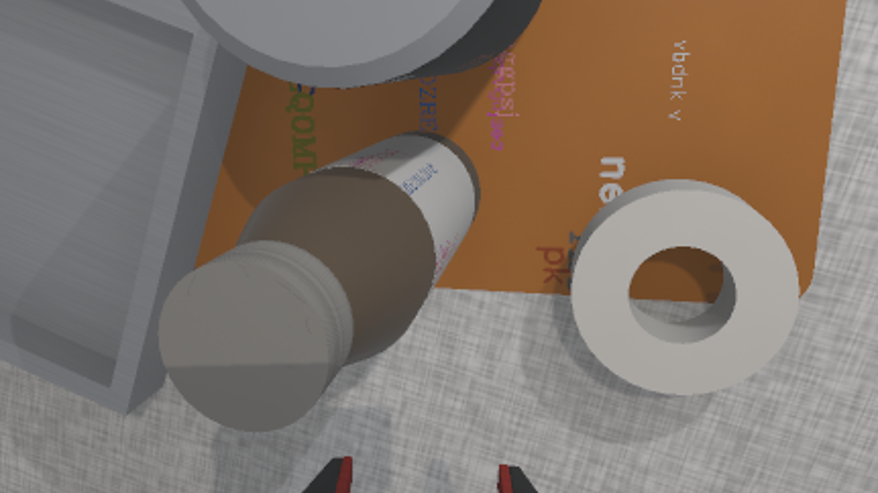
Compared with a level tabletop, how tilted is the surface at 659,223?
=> about 0°
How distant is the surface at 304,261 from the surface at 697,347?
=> about 5.9 inches
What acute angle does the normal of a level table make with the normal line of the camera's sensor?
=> about 19°
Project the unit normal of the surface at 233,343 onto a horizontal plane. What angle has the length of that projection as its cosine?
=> about 90°
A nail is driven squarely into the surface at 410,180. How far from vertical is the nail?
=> about 90°
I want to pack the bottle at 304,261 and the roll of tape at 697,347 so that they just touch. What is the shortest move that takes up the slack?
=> about 1.4 inches
